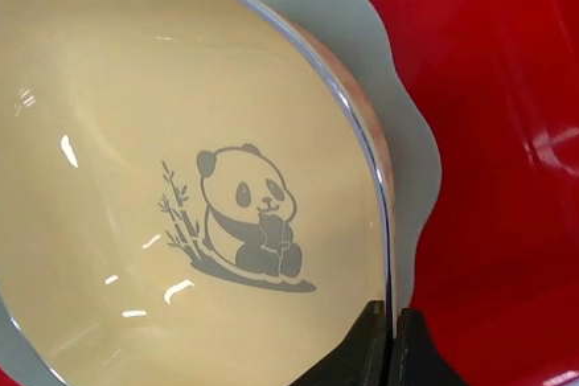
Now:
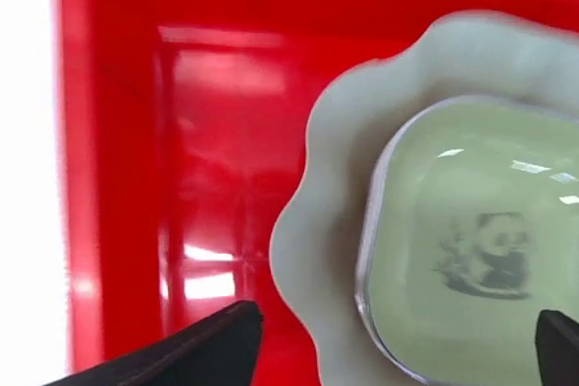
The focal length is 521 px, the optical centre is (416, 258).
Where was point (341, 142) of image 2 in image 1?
out of view
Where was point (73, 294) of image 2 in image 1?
out of view
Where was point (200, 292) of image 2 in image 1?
out of view
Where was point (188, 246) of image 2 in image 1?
out of view
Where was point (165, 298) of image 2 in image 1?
out of view
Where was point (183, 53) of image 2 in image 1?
out of view
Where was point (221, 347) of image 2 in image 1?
on the gripper
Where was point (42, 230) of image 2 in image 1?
out of view
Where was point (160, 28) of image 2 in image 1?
out of view
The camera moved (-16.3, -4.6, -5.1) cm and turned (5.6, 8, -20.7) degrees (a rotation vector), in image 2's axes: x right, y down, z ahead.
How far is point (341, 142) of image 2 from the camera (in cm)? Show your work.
Match in image 1: out of view, so can't triangulate
Estimated depth ≈ 24.5 cm
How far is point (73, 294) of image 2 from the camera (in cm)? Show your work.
Match in image 1: out of view, so can't triangulate
Estimated depth ≈ 20.6 cm
